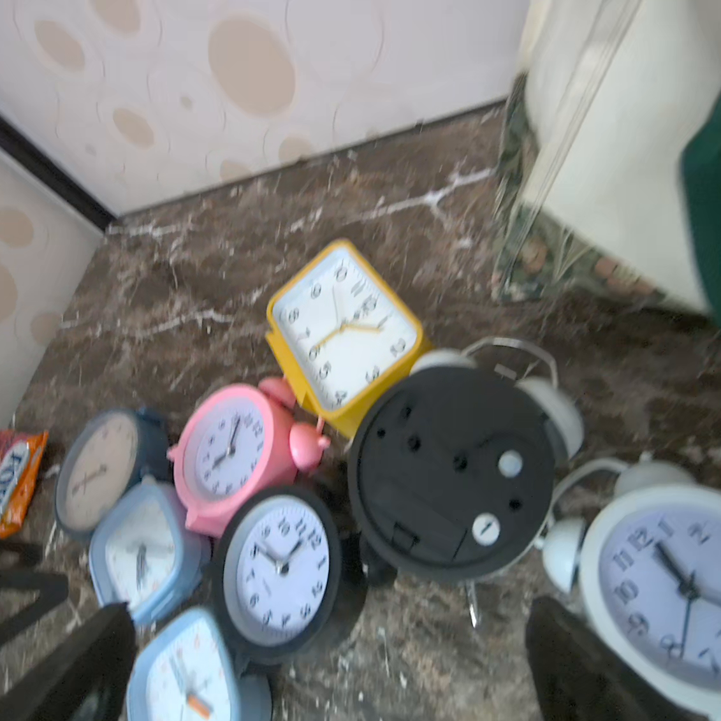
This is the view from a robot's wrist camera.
Alignment to the bag near (612, 166), two components please: lateral and vertical. In centimeters, please. Round it.
right: 13 cm and up: 8 cm
By how much should the gripper move forward to bring its tips level with the black-backed bell clock near (447, 470) in centimeters? Round it.
14 cm
Does the end effector need a leftward or rightward shift to align with the white bell clock near (699, 597)?
right
